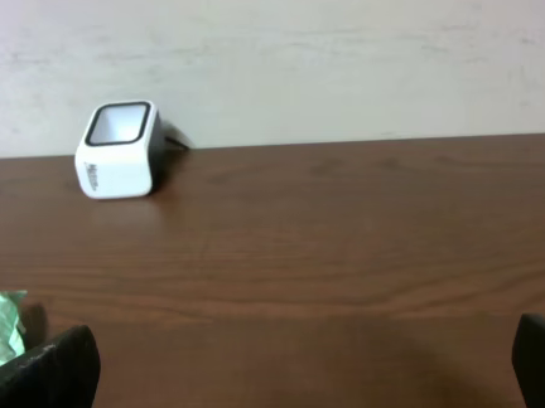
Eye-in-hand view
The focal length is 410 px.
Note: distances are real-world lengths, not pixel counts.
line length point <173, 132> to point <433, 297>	18 inches
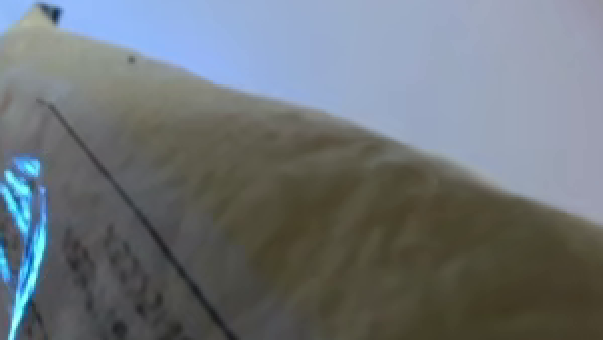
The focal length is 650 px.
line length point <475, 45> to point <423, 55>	1 inch
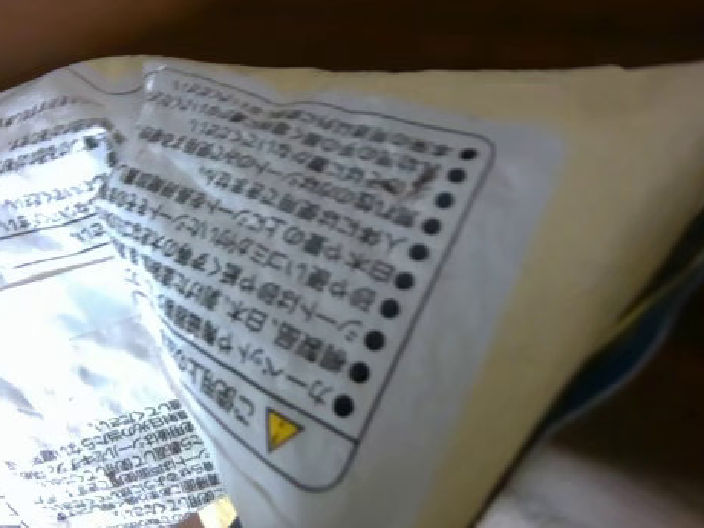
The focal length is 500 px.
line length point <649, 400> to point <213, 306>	3 inches
